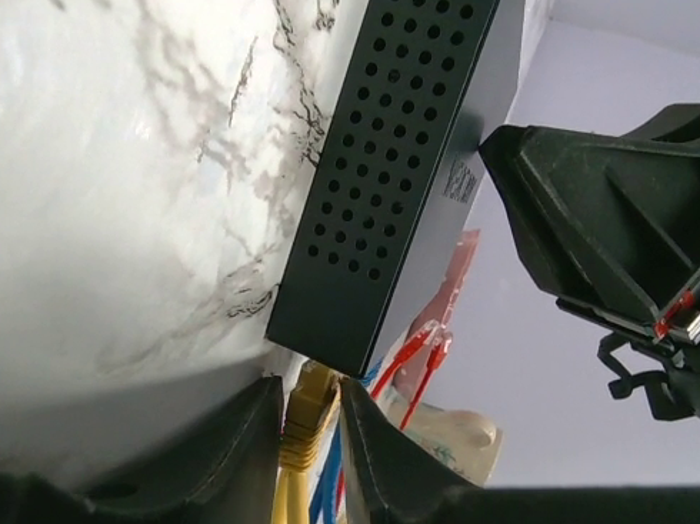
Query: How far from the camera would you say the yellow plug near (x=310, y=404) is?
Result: 5.8 in
